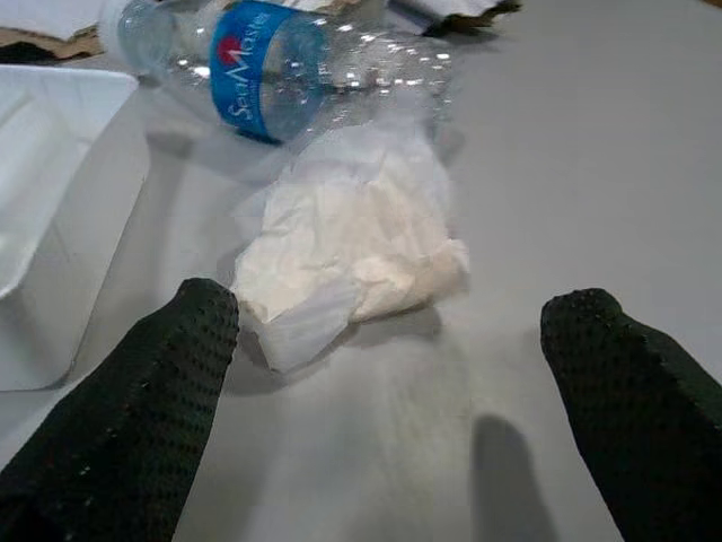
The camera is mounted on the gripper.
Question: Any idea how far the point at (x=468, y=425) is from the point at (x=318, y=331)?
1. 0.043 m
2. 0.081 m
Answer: 1.

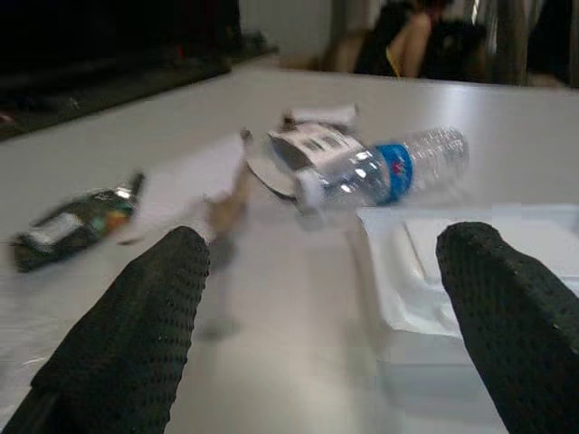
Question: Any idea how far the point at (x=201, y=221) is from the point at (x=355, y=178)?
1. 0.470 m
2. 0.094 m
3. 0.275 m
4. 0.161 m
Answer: 4.

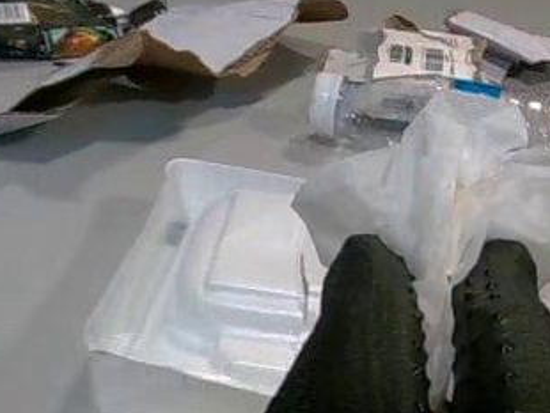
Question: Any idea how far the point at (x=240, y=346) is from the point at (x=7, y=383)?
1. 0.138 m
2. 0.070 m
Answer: 2.

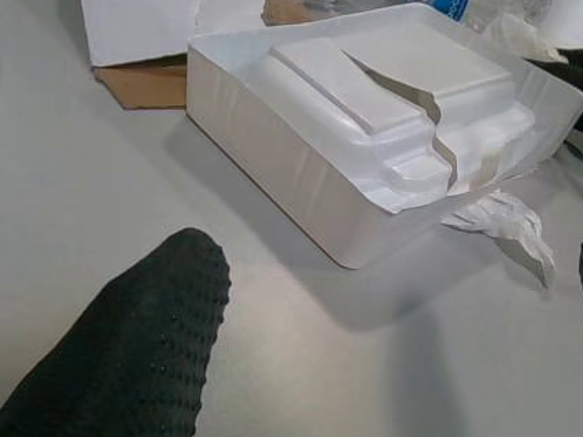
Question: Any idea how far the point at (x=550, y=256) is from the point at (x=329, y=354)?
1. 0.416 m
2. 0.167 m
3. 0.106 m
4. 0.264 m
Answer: 3.

